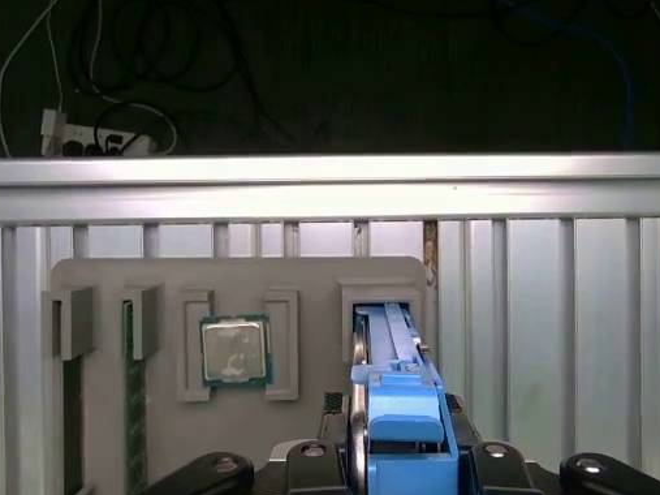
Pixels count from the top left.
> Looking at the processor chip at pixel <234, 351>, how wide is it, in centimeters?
3.6 centimeters
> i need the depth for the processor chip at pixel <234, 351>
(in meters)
0.271 meters
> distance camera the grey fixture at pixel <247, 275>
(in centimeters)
28.2 centimeters
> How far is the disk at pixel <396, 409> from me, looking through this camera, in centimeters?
12.5 centimeters
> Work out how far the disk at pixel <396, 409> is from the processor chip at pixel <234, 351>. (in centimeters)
16.6 centimeters
